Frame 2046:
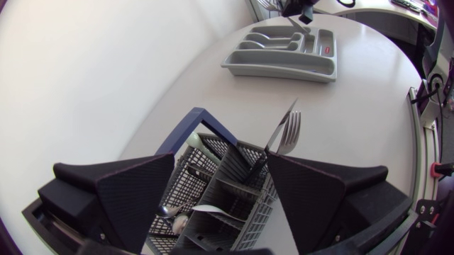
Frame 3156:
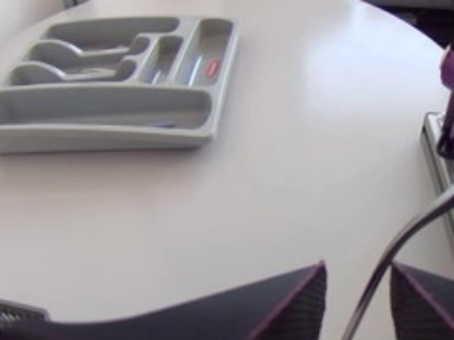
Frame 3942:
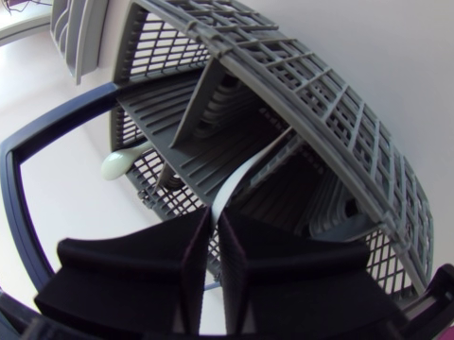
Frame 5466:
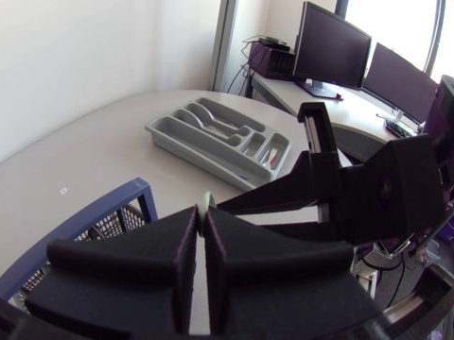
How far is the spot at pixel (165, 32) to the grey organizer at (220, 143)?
Approximately 63.1 centimetres.

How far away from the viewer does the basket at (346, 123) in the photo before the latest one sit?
Around 7.8 centimetres.

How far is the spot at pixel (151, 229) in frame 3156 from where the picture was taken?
43.3 centimetres or so.

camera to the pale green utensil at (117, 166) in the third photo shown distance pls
Its depth is about 17.4 centimetres.

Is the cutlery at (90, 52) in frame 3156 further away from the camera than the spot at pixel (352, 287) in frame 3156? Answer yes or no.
Yes.

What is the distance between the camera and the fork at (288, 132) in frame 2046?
It's 15.5 centimetres away.

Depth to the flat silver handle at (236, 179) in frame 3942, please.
Its depth is about 11.3 centimetres.

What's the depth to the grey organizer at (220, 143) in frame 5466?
About 55.0 centimetres.

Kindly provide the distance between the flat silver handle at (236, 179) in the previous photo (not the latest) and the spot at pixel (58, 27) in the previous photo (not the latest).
Best guess: 60.0 centimetres.

